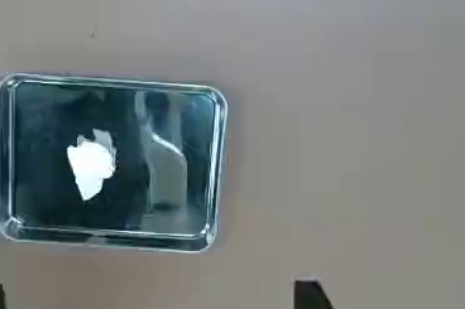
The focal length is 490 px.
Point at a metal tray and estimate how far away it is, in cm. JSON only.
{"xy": [110, 162], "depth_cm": 58.6}
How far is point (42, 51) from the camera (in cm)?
56.9
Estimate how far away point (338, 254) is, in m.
0.610
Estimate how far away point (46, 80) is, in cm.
57.2
